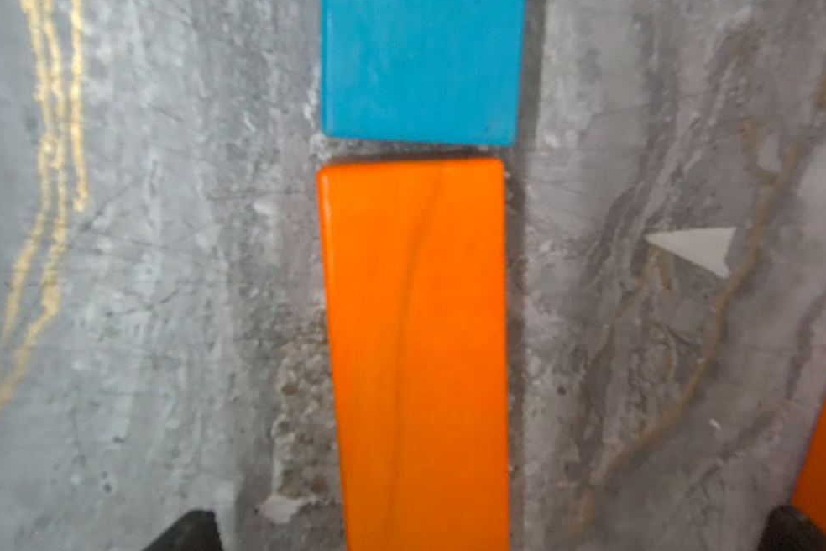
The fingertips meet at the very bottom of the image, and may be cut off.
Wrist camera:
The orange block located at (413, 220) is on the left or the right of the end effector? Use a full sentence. Horizontally, the orange block located at (413, 220) is offset from the gripper to the left.
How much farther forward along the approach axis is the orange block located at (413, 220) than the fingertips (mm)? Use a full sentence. The approach depth from the fingertips to the orange block located at (413, 220) is about 16mm.
